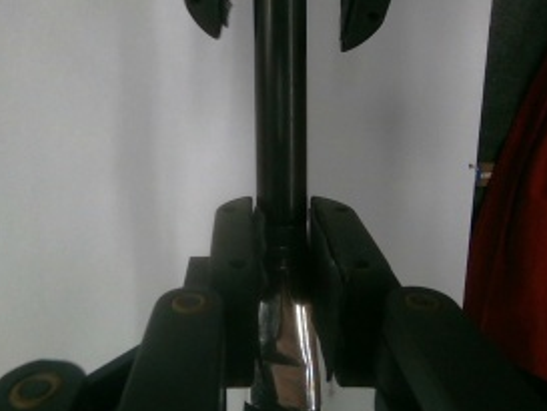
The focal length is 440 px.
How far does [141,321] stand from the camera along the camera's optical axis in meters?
0.155

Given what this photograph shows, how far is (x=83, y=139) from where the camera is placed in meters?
0.151

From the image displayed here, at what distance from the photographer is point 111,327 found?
0.153m

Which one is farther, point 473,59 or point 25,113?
point 473,59

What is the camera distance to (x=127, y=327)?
154mm

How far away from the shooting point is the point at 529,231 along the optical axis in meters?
0.222

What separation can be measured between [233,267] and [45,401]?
0.121 ft

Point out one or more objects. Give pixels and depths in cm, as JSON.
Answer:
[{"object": "black rod", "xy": [281, 107], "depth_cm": 8.4}]

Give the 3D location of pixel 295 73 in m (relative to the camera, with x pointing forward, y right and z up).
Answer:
(0.084, 0.004, 0.025)

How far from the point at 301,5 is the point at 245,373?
7.0 centimetres

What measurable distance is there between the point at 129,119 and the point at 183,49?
0.108 ft

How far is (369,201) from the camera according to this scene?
172 millimetres

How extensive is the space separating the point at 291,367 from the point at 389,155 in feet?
0.358

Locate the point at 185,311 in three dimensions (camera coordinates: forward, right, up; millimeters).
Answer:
(67, -14, -17)

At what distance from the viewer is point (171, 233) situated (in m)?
0.157

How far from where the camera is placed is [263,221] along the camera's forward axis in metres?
0.091

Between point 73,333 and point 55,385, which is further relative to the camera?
point 73,333

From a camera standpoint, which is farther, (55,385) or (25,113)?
(25,113)
